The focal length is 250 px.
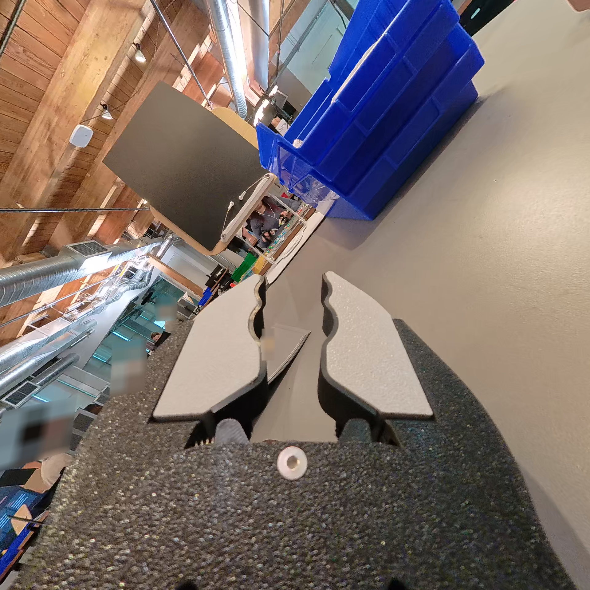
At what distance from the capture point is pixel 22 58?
228.2cm

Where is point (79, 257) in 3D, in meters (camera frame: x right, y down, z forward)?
(-3.251, -0.572, 3.734)

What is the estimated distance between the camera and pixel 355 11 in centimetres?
33.0

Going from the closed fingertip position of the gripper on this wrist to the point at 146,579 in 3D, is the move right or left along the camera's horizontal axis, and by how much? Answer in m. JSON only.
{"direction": "left", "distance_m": 0.021}

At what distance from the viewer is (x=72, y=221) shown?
417.0cm

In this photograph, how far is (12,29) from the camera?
2.048 metres

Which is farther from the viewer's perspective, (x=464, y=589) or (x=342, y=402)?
(x=342, y=402)

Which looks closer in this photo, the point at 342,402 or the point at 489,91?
the point at 342,402

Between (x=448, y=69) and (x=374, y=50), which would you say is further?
(x=448, y=69)

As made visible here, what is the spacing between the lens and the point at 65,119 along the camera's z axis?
107.38 inches

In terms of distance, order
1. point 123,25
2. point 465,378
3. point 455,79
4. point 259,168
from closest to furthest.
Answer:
point 465,378, point 455,79, point 259,168, point 123,25

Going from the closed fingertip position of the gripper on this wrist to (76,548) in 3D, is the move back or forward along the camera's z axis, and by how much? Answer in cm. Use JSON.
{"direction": "back", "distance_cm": 10.4}

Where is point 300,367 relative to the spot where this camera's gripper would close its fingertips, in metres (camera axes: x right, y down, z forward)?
(0.006, 0.082, 0.103)

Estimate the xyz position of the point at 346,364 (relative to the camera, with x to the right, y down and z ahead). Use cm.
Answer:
(1.6, 2.1, 7.5)

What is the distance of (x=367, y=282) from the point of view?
9.59 inches

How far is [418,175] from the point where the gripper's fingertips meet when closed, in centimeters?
25.6

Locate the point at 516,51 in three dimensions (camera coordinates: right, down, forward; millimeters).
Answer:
(260, -286, 291)

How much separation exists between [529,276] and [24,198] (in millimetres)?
4492

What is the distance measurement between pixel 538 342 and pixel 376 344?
7.6 cm

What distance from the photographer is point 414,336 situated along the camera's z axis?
0.281 feet

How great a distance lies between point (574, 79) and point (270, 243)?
2.280 meters

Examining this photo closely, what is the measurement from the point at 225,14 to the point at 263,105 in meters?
2.637

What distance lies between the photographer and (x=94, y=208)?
3765mm

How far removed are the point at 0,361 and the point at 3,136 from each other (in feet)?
11.864

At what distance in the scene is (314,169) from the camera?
283 mm

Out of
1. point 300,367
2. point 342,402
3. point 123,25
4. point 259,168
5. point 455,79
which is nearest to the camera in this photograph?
point 342,402

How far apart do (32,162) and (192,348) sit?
431.1cm
